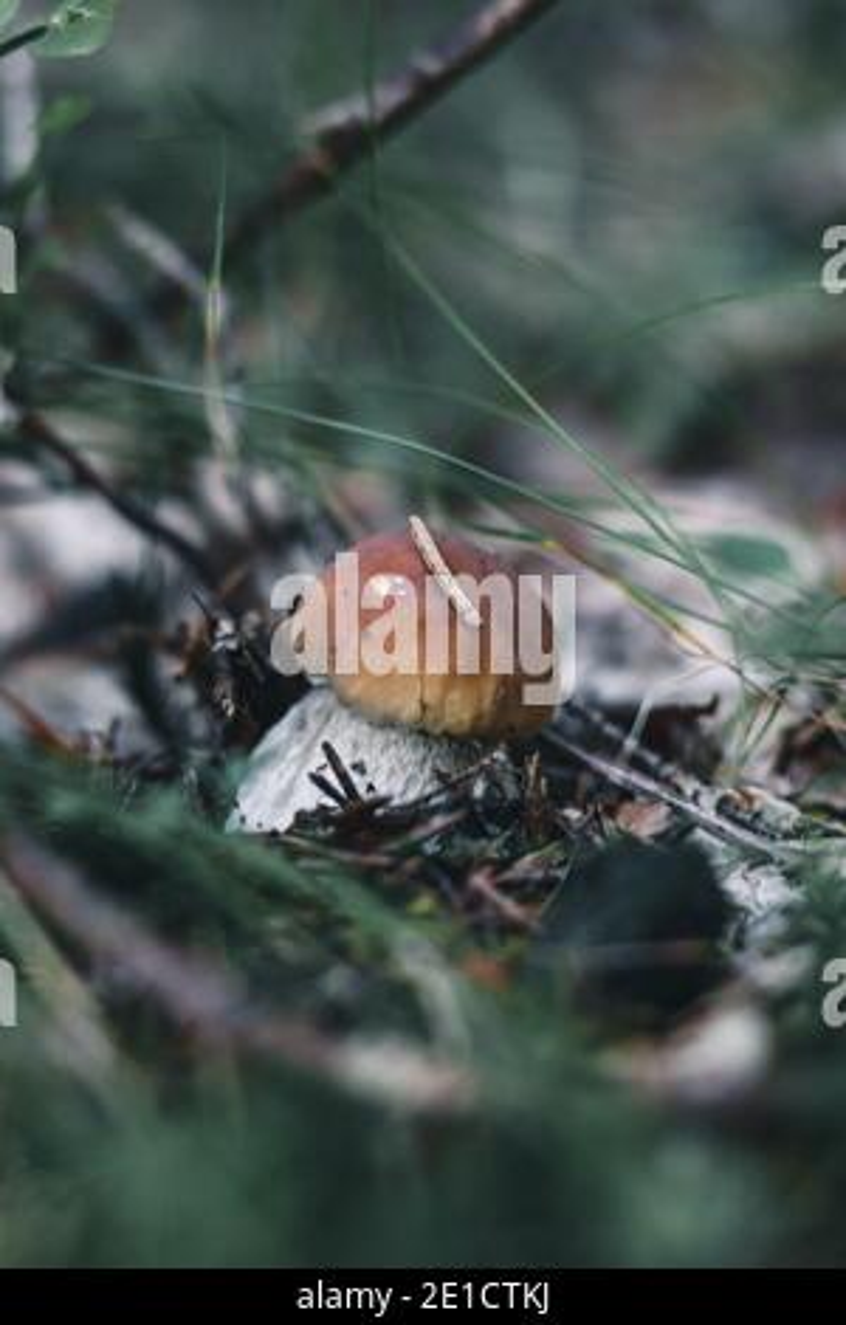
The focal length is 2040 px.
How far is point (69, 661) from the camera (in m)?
0.429
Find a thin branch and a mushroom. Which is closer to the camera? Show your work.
Thin branch: pixel (114, 497), depth ≈ 42.7 cm
Mushroom: pixel (401, 675), depth ≈ 34.4 cm
Comparison: 34.4 < 42.7
Answer: mushroom
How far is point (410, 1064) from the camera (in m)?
0.254
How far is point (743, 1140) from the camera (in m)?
0.250
